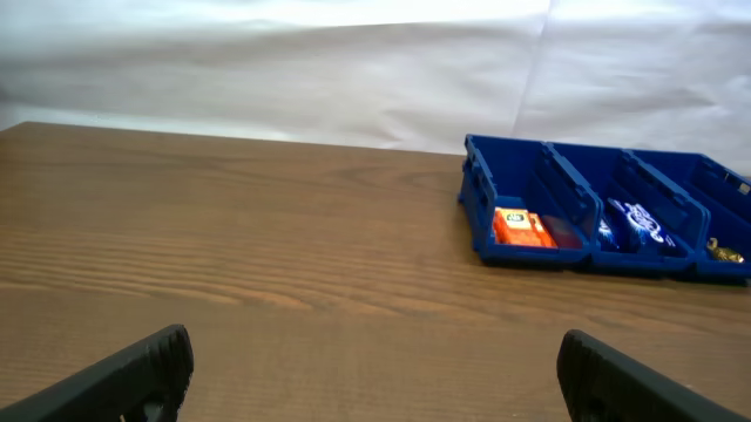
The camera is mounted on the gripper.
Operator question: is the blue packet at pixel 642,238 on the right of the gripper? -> Yes.
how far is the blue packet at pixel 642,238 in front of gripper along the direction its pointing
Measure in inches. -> Looks like 10.2 inches.
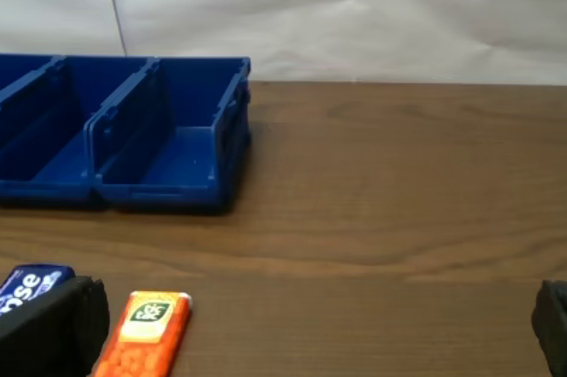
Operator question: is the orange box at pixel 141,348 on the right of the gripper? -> No.
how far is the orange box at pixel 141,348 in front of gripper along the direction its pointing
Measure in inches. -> Looks like 3.8 inches.
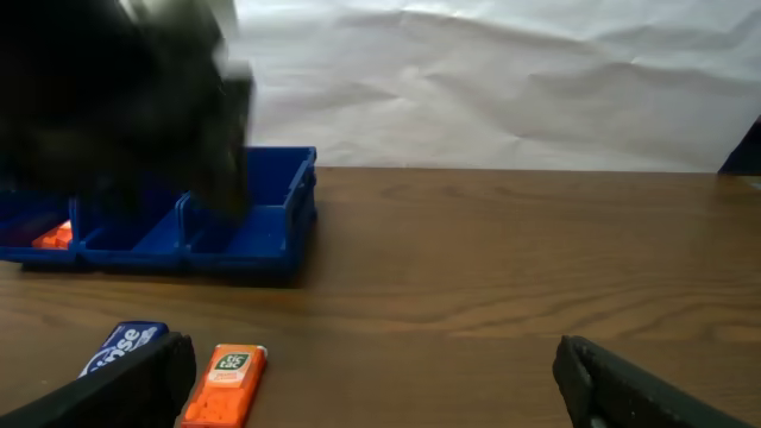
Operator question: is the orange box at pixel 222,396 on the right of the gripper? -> No.
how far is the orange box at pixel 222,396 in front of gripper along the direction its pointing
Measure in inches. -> Looks like 3.7 inches.
